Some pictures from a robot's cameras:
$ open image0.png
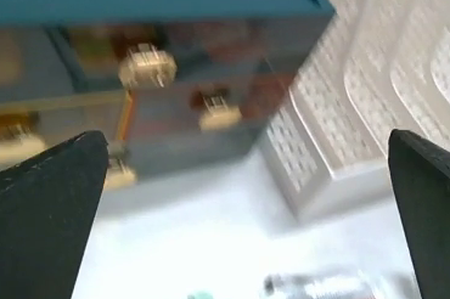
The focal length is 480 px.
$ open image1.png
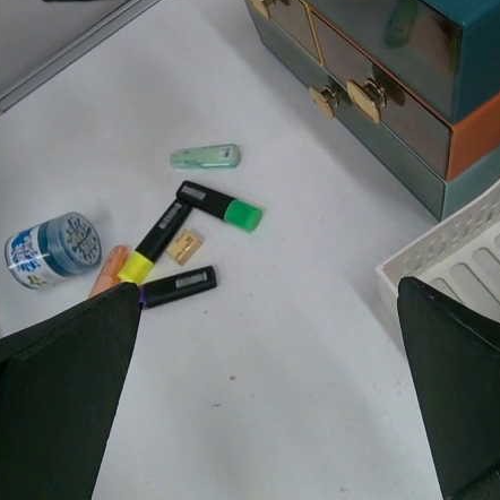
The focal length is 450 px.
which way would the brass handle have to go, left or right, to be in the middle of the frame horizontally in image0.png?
Right
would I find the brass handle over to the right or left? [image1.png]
Right
